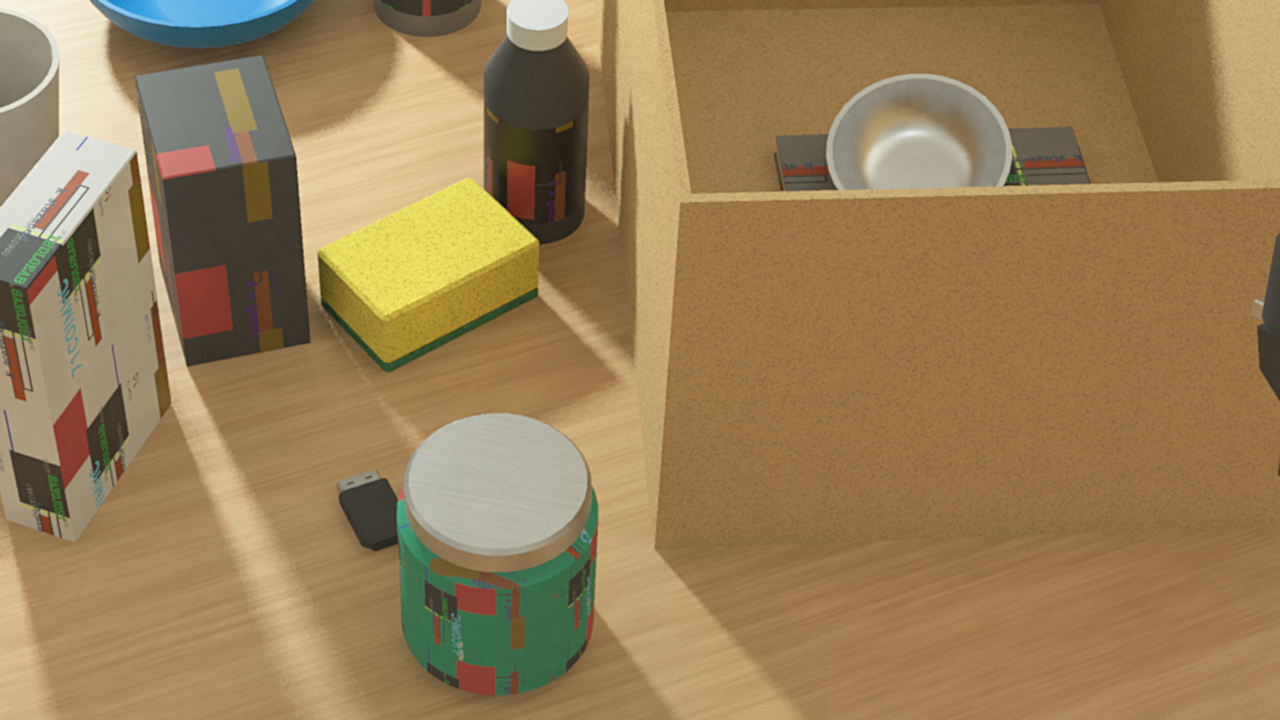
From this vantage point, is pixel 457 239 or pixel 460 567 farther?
pixel 457 239

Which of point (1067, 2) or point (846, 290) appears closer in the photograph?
point (846, 290)

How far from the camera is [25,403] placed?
108.9 centimetres

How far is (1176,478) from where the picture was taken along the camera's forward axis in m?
1.16

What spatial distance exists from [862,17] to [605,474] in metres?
0.38

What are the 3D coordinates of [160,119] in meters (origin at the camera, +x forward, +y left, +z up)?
(1.168, 0.225, 0.113)

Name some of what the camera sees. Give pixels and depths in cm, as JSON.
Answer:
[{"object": "box", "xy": [76, 334], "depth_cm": 109.0}, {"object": "plug", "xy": [370, 509], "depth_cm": 116.1}]

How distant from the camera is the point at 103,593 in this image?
113.3 centimetres

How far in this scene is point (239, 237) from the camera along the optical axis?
1181 millimetres

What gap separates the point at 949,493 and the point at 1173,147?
0.924 ft

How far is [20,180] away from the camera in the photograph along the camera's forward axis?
124.3 cm

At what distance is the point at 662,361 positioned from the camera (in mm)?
1099

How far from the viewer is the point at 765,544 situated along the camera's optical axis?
1169 mm

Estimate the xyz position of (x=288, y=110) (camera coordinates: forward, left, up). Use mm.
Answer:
(1368, 193, 137)

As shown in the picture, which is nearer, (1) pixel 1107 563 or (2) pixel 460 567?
(2) pixel 460 567

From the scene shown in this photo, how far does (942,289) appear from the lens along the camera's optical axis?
105.5 centimetres

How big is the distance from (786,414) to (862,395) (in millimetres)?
35

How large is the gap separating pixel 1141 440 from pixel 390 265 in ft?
1.23
